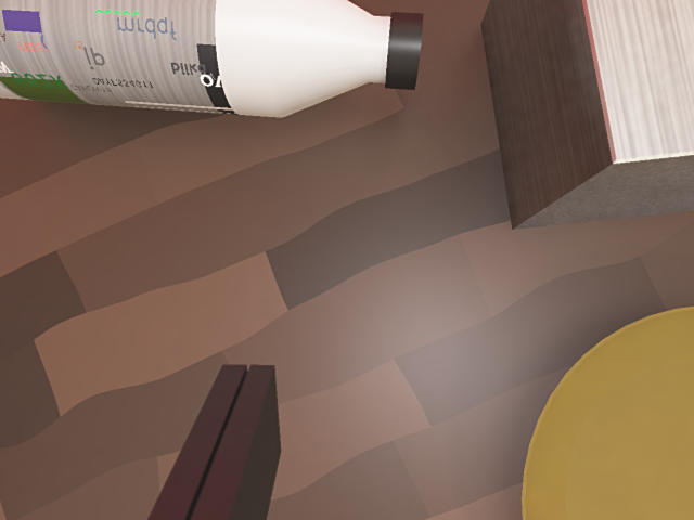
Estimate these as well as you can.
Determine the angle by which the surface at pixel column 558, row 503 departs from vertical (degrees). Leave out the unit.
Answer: 62
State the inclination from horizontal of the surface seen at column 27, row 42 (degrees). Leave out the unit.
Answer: 41
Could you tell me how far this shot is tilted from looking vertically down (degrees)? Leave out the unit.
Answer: 8
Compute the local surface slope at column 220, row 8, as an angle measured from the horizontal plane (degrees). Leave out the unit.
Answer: 10
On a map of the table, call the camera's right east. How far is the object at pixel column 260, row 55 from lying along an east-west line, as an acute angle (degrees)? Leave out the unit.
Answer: 6
